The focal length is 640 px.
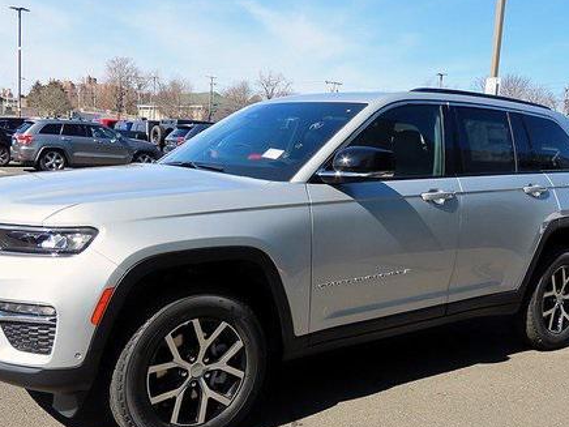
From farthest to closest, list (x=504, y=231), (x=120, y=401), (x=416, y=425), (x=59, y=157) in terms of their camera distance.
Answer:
(x=59, y=157)
(x=504, y=231)
(x=416, y=425)
(x=120, y=401)

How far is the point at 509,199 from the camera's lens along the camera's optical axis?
4535mm

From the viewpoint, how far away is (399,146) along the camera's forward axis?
13.5ft

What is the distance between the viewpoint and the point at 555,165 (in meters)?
5.11

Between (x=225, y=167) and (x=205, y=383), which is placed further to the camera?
(x=225, y=167)

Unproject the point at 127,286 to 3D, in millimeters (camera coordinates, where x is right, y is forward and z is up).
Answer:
(-724, 2927, -337)

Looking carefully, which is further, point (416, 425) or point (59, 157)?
point (59, 157)

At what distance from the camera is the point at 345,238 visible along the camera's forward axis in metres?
3.61

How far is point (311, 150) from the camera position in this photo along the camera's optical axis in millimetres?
3762

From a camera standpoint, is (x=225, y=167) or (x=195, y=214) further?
(x=225, y=167)

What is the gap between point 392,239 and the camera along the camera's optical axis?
3.83 m

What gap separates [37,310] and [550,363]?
368 centimetres

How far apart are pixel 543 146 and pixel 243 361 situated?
122 inches

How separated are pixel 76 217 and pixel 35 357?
67 centimetres

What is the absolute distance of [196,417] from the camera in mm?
3308

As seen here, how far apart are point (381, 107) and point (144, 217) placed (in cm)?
177

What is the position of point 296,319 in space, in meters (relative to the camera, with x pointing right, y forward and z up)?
(0.07, 3.52, -0.59)

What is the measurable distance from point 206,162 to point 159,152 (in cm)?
1980

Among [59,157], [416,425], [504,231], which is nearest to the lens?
[416,425]

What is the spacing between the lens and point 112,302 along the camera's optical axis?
9.54 ft

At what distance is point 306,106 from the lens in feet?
14.1

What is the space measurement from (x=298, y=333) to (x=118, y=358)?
1008mm

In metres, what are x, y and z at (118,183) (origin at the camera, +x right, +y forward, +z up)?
(-0.89, 3.43, 0.16)
